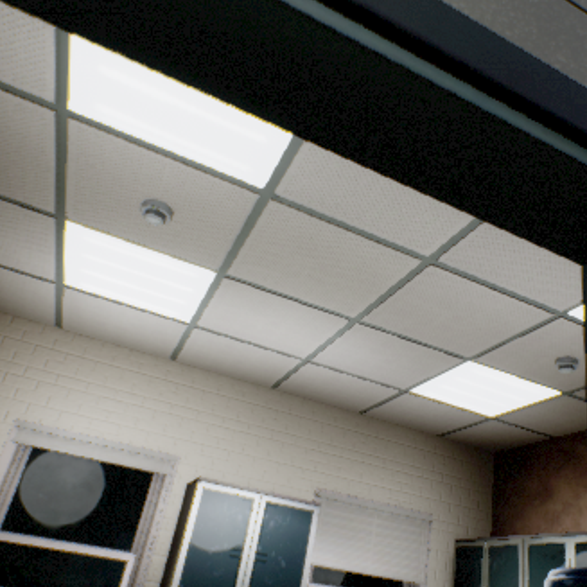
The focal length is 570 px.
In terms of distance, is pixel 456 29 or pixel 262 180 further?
pixel 262 180

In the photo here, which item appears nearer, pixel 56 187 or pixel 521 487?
pixel 56 187

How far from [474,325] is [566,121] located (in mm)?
3219

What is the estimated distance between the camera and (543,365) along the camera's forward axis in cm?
419

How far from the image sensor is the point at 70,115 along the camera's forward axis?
2.90 meters

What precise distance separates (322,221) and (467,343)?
1655 millimetres

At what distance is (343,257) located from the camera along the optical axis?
3.45 m

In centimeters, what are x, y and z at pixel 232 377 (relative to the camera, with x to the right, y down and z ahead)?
(-57, 85, 578)

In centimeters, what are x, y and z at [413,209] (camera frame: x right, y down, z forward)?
(63, -43, 292)

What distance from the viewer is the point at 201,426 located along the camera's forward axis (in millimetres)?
5495

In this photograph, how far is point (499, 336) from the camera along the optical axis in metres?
3.92

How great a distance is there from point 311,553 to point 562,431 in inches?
108

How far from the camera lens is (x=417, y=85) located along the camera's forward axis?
77cm

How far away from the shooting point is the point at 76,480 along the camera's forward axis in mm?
5147

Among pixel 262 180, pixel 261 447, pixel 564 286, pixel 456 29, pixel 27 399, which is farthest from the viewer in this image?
pixel 261 447

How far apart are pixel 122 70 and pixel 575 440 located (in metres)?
5.04

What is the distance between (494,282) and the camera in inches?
132

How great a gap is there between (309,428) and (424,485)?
1.44 meters

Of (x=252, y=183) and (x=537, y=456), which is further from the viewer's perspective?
(x=537, y=456)

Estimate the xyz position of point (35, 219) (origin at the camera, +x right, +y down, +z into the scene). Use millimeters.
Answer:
(-1556, -439, 3808)

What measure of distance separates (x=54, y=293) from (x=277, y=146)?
276cm

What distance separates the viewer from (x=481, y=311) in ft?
12.0

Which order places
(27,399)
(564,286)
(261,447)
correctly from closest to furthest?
(564,286) < (27,399) < (261,447)
